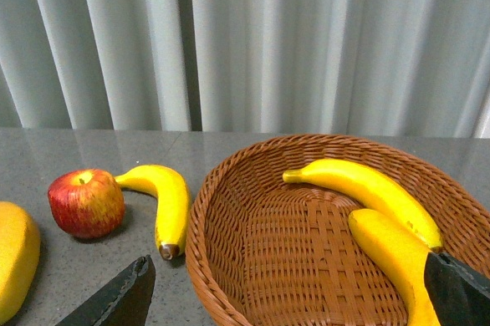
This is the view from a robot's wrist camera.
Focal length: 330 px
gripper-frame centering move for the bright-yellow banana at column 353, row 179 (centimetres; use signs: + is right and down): (11, 12)
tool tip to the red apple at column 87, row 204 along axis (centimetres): 20
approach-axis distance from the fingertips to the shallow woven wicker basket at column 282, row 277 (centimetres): 14
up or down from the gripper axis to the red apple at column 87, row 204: down
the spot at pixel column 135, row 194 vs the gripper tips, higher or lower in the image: higher
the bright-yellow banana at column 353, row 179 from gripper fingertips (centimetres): 31
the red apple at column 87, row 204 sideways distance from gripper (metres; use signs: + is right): -0.17
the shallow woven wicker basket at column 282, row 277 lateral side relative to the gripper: right
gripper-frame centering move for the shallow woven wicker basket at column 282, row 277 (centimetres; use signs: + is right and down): (2, 15)
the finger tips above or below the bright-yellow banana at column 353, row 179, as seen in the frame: below
